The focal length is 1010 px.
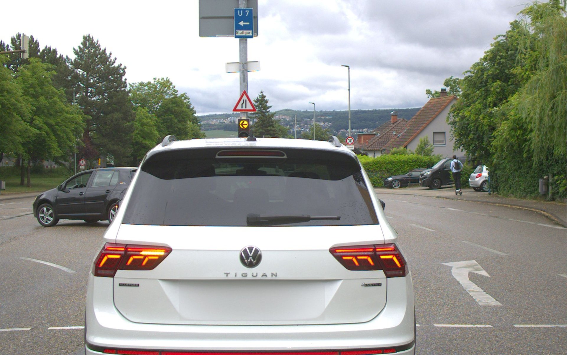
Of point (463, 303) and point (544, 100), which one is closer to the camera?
point (463, 303)

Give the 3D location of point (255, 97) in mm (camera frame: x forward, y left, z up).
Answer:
(34018, 874, 2544)

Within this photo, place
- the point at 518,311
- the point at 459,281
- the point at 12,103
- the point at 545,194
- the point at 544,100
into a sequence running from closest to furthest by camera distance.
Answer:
the point at 518,311
the point at 459,281
the point at 544,100
the point at 545,194
the point at 12,103

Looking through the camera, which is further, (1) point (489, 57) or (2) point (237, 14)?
(1) point (489, 57)

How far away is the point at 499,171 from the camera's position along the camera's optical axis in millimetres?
47725

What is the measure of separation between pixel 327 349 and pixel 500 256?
11979 mm

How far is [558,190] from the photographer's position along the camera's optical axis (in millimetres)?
39118

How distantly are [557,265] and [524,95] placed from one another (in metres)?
25.0

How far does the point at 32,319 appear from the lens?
9.88 meters

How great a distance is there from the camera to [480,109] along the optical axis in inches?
1845

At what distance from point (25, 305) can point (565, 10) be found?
2562 cm

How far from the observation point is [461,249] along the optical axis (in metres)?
17.9

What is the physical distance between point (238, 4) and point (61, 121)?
48.4m

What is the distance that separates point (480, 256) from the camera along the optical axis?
16585 millimetres

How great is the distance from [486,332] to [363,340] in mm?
4505

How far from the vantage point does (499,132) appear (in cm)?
4547

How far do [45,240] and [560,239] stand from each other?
34.8ft

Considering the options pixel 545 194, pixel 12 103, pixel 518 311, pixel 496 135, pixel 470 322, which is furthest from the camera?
pixel 12 103

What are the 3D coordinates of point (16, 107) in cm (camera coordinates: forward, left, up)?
(6374, 1670, 417)

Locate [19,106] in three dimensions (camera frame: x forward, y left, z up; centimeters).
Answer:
(6377, 1651, 420)

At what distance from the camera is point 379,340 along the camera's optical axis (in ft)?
16.2

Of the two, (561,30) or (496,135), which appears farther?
(496,135)

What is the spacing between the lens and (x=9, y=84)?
65.0m
